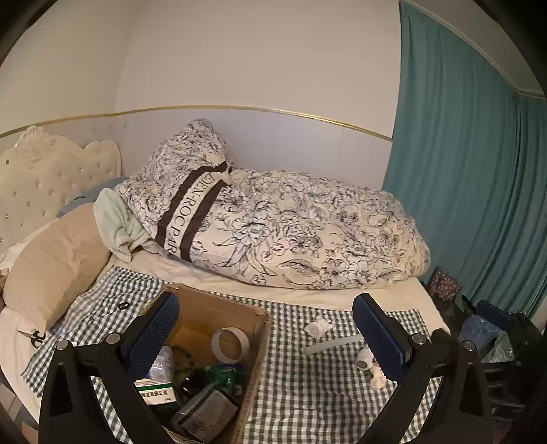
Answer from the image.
How far is the spot at [258, 74] from me, looking through this camera?
approx. 1018 millimeters
How far is the tape roll seen at [230, 344] from me, looking through this camera?
approx. 443 millimeters
How far is the open cardboard box seen at [219, 304] from me, looking through this camera?
approx. 400 millimeters
How far is the crinkled green-checked cloth seen at [308, 393] from me, looking through this camera?
approx. 350 millimeters
